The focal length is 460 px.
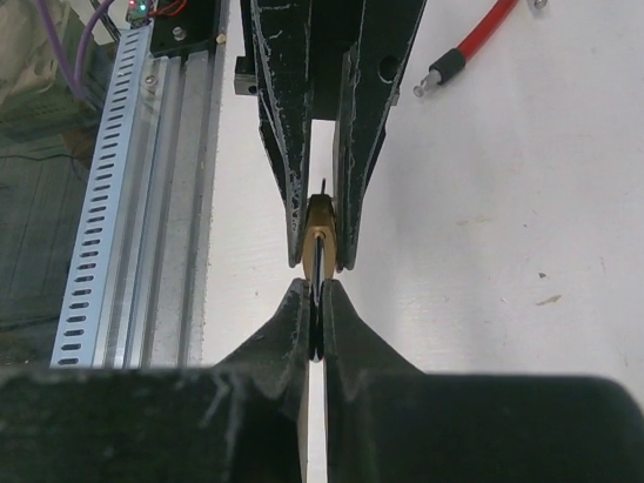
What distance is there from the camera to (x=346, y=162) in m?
0.175

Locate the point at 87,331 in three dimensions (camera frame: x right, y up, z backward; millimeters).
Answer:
(-182, -70, -354)

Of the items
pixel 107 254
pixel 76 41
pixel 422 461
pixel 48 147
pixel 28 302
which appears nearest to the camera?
pixel 422 461

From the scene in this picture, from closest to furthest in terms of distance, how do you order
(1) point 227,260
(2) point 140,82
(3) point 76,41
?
(1) point 227,260
(2) point 140,82
(3) point 76,41

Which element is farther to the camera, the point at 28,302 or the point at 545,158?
the point at 28,302

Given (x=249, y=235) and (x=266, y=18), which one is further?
(x=249, y=235)

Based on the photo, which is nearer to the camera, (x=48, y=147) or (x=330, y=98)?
(x=330, y=98)

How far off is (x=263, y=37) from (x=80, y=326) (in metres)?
0.298

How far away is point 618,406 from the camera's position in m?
0.033

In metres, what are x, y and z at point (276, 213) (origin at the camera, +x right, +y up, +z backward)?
(-0.035, 0.022, -0.351)

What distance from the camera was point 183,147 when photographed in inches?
15.96

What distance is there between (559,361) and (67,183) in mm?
1653

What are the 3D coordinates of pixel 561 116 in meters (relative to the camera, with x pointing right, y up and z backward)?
(0.172, 0.090, -0.326)

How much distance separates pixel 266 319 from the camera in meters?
0.321

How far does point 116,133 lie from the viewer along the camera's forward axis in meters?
0.431

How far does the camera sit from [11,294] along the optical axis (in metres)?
1.433

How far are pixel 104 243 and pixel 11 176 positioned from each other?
159.1cm

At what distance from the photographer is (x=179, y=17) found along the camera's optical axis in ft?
1.511

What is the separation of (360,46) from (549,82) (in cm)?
24.7

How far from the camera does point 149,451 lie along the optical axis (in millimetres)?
31

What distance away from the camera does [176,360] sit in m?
0.328

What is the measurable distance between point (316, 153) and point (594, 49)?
22.4 centimetres

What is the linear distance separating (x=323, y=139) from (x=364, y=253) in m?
0.105
